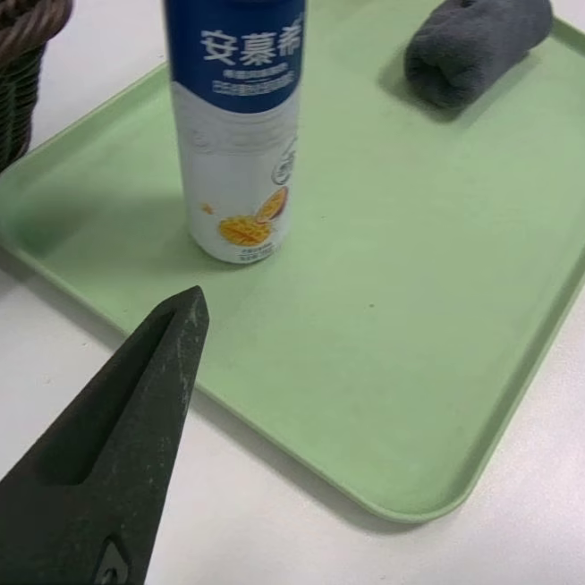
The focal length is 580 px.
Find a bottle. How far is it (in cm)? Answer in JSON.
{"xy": [233, 37], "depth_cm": 17.7}
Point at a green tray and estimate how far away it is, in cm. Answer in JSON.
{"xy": [384, 329], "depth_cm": 29.1}
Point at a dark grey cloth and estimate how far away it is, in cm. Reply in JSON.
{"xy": [475, 37], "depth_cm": 34.2}
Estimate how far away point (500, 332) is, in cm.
30.3
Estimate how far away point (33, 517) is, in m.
0.069
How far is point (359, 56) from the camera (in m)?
0.385
